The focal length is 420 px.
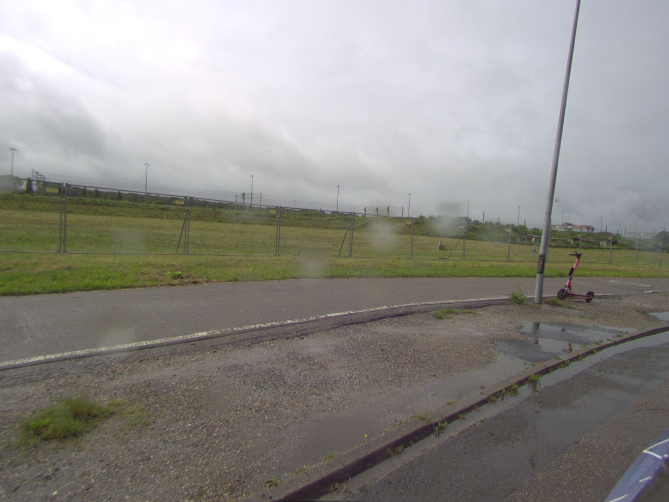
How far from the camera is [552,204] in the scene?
9.83 m

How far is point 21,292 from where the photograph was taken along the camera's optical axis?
19.6ft

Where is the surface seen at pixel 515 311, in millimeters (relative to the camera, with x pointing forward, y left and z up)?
(8469, -3643, -1175)

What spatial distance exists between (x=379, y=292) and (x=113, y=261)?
5.88 meters

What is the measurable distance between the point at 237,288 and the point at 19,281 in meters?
3.51

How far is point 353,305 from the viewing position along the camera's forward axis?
7170mm

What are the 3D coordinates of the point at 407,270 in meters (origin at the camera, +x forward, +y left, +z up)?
(12.41, -2.15, -0.55)

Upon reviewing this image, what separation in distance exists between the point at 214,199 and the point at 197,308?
28.2 feet

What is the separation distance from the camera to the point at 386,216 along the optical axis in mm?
18551

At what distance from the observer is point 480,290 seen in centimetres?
1033

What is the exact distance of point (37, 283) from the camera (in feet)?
21.6

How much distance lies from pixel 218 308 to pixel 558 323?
608 centimetres

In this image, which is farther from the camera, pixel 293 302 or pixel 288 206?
pixel 288 206

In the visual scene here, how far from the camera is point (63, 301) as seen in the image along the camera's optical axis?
5.75 m

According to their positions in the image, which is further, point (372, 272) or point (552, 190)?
point (372, 272)

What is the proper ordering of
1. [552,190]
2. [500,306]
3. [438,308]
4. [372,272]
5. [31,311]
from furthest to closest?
[372,272]
[552,190]
[500,306]
[438,308]
[31,311]

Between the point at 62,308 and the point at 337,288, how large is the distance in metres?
4.92

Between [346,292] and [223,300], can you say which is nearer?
[223,300]

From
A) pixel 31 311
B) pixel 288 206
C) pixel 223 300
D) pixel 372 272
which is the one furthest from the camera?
pixel 288 206

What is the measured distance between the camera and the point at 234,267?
1014 cm

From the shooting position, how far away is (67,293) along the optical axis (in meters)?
6.23

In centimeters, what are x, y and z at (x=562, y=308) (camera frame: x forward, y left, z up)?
(930, -502, -121)

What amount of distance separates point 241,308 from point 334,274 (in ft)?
14.7
